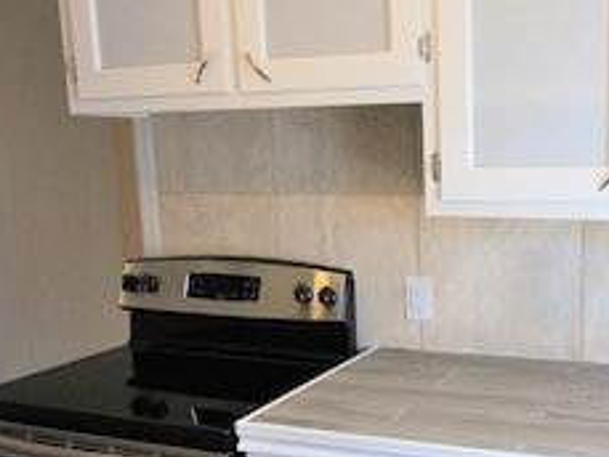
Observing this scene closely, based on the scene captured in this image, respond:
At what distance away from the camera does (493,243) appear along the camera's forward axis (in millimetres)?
2092

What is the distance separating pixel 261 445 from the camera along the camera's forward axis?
174cm

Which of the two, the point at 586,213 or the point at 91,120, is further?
the point at 91,120

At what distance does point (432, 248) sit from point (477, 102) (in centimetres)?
53

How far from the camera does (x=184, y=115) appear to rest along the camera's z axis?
8.42ft

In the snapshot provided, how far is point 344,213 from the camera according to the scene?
2.31m

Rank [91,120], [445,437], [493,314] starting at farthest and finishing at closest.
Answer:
[91,120] → [493,314] → [445,437]

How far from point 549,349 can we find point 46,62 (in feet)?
9.05

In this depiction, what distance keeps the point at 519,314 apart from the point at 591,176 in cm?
53

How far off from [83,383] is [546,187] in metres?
1.25

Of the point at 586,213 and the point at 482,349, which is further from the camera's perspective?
the point at 482,349

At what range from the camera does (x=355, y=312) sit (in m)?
2.29

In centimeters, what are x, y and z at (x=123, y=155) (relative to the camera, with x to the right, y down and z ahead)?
(-72, -29, 372)

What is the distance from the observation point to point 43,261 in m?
4.08

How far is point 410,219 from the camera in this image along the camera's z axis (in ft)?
7.25

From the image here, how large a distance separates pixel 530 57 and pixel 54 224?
282cm

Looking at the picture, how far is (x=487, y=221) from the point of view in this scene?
6.84ft

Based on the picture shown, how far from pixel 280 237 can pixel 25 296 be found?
2140 millimetres

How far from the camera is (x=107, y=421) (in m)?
1.90

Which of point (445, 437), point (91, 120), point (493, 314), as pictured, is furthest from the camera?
point (91, 120)

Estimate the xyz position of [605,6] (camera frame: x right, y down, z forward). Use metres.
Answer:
(0.59, -0.43, 1.61)

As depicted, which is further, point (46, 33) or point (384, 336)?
point (46, 33)

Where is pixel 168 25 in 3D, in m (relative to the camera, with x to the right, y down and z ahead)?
(-0.31, -0.48, 2.14)
